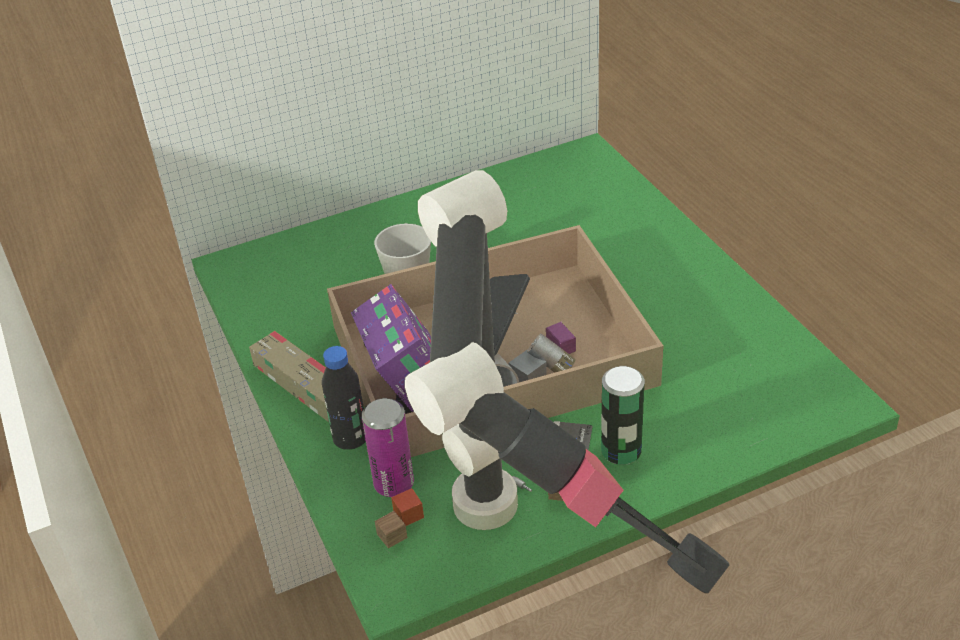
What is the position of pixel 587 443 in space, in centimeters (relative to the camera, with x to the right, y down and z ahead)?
(14.4, 16.5, 160.0)

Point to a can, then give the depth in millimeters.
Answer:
(622, 415), 1504 millimeters

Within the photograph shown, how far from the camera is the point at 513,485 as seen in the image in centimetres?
150.7

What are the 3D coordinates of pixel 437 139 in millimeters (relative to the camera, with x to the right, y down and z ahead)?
(-73, -310, 2059)

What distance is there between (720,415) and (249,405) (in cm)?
96.4

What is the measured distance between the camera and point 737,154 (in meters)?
3.747

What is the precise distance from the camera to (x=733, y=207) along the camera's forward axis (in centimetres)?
353.7

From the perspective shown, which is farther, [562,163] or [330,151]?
[562,163]

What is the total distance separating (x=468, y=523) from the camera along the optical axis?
1496mm

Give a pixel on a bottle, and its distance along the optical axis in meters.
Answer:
[343, 399], 1.557 meters

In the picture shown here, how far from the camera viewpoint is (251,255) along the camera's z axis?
196.1cm

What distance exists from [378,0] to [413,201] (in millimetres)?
353

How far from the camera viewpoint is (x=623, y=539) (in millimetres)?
1494

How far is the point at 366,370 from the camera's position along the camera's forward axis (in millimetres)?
1731

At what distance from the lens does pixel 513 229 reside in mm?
1974

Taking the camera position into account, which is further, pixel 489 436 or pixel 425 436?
pixel 425 436

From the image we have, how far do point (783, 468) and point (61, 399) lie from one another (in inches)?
45.97

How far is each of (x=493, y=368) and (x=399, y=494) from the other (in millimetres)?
468

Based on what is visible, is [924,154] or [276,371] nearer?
[276,371]
